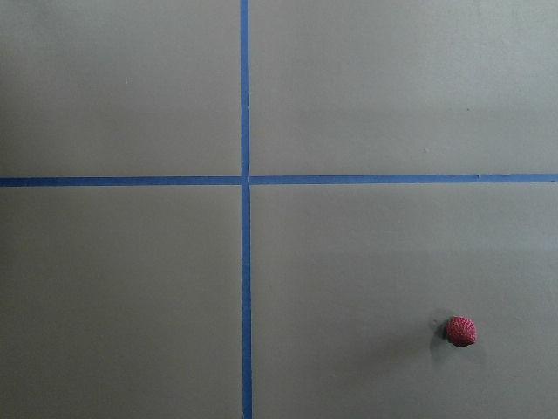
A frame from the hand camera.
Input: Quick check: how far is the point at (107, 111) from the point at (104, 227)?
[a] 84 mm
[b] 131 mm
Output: [b]
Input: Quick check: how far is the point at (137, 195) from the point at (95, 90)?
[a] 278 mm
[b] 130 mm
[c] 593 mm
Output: [b]
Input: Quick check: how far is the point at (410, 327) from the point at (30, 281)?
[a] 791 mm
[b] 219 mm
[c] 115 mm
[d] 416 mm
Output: [d]
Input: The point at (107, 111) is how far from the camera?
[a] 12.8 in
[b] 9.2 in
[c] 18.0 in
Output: [c]
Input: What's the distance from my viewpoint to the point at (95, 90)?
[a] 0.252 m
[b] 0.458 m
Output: [b]
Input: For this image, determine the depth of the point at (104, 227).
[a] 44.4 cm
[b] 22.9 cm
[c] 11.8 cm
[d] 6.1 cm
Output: [a]
